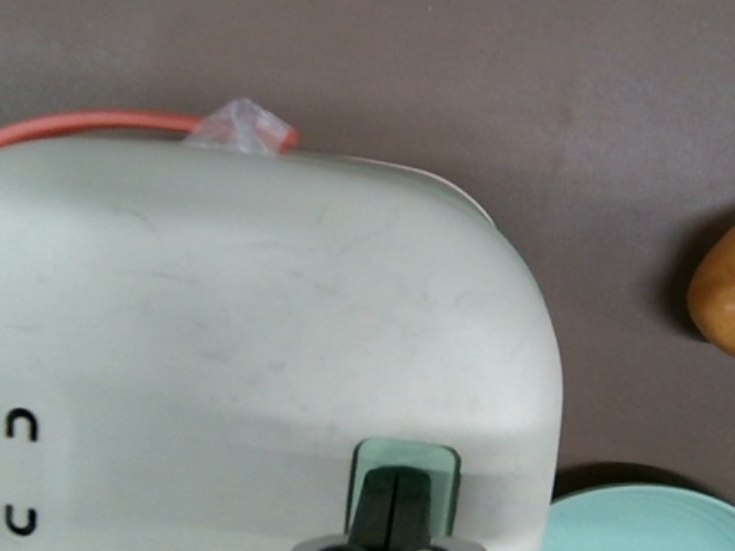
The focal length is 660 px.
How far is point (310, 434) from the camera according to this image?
157 mm

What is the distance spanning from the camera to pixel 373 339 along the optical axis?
0.498 ft

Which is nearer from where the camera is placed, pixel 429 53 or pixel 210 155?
pixel 210 155

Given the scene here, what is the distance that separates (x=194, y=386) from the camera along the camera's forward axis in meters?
0.158

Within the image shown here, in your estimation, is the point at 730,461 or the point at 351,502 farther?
the point at 730,461

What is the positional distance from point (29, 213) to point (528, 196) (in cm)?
22.6

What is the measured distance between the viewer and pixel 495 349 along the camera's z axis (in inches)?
5.97

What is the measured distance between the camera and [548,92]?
0.310 m

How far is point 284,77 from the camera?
0.329 metres

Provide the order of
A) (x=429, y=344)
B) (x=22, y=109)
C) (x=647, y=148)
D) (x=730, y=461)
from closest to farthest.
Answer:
(x=429, y=344) → (x=647, y=148) → (x=730, y=461) → (x=22, y=109)

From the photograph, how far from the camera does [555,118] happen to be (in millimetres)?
312

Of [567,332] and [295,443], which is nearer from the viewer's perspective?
[295,443]

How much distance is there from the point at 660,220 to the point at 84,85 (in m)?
0.297

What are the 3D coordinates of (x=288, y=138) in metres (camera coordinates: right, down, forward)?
(-0.021, -0.036, 0.177)

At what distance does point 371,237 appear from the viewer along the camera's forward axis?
6.05 inches

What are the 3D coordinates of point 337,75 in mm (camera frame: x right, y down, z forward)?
(-14, -98, 324)

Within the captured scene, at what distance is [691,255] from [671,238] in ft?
0.045

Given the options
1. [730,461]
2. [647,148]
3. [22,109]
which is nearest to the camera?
[647,148]

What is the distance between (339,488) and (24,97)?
0.290 meters

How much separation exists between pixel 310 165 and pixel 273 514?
3.40 inches

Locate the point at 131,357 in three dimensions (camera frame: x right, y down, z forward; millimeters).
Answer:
(-54, 19, 160)

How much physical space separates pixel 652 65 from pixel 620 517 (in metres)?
0.232

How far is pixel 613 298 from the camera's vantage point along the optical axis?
1.061 ft
